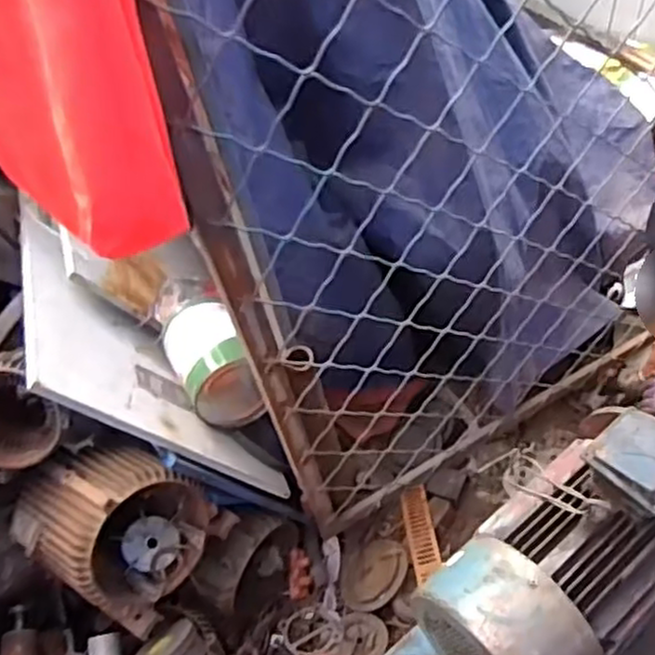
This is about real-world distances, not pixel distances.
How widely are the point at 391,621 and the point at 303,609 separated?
188 mm

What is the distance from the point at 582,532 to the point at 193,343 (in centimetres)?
85.8

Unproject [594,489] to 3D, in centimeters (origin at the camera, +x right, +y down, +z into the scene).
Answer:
(37.7, 23.1, 94.2)

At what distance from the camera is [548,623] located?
0.841m

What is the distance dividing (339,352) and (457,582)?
41.5 cm

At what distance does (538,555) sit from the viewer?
90.1 centimetres

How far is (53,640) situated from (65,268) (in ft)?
2.287

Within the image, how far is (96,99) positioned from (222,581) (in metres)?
1.054

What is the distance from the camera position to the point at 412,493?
166.9cm

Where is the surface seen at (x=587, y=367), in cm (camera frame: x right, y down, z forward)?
(62.7, 10.0, 163.3)

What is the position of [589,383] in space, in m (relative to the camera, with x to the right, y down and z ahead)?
(0.696, 0.155, 1.797)

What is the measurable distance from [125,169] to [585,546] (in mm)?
705

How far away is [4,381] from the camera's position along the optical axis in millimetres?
1310

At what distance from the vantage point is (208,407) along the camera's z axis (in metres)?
1.343

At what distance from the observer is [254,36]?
4.119 feet

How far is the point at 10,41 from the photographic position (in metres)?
0.709

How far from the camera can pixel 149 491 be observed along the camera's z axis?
123.1 cm

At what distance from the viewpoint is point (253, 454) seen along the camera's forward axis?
1412 mm
